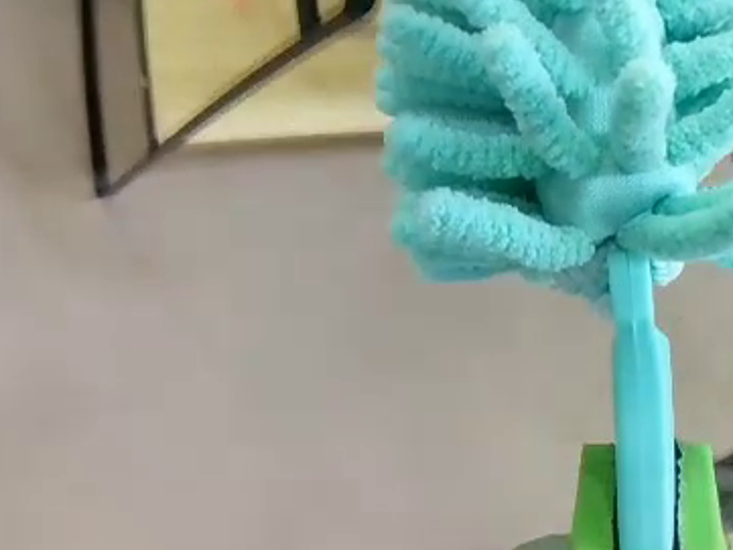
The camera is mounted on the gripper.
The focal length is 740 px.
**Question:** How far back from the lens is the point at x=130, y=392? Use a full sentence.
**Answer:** The point at x=130, y=392 has a depth from the camera of 0.507 metres.

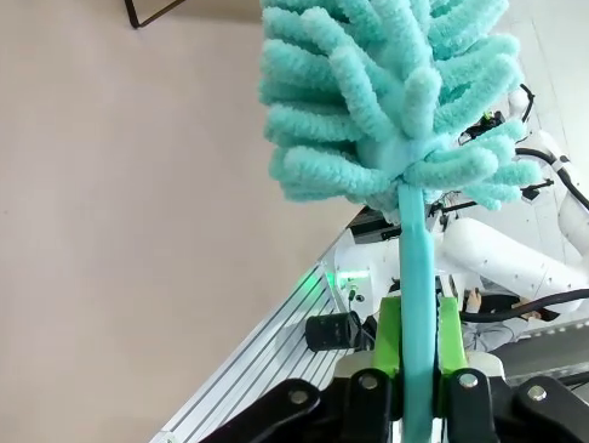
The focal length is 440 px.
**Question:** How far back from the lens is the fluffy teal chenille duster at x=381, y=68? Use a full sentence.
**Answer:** The fluffy teal chenille duster at x=381, y=68 has a depth from the camera of 0.118 metres.

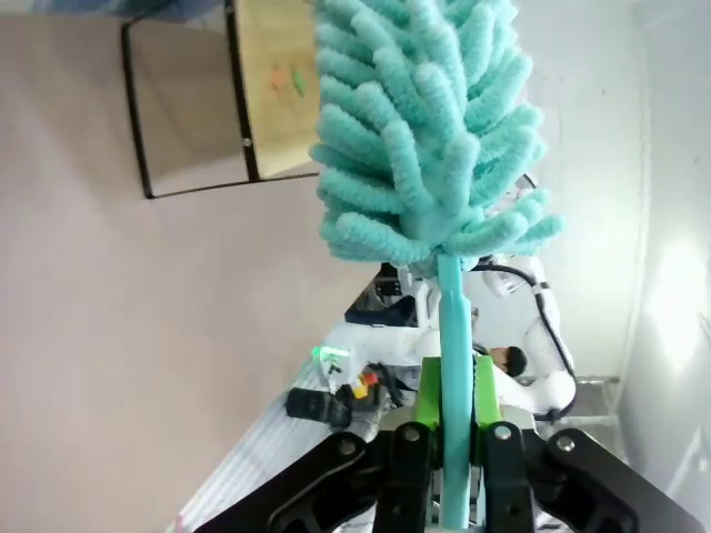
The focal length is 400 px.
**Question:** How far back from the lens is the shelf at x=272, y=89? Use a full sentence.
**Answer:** The shelf at x=272, y=89 has a depth from the camera of 0.363 metres.

